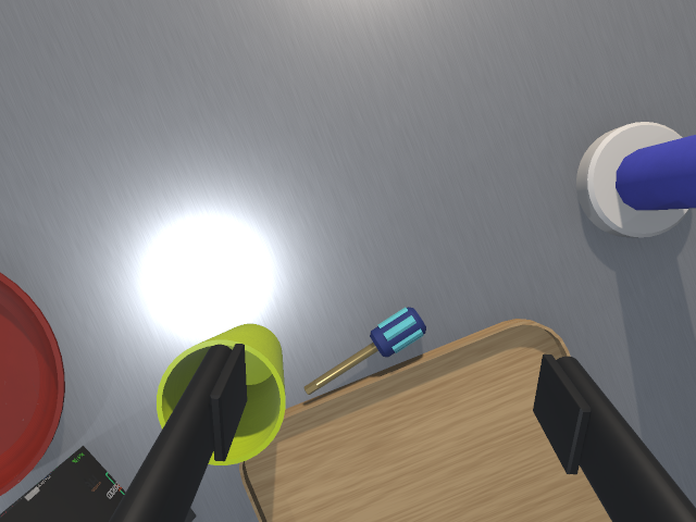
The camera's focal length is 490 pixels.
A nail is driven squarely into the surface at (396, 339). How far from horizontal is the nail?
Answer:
~82 deg
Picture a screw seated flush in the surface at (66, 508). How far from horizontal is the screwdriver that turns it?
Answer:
~0 deg
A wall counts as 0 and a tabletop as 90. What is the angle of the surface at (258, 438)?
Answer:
~6 deg
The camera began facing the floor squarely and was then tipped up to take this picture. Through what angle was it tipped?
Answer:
~4 deg
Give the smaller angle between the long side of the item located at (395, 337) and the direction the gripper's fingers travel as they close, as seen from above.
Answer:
~34 deg
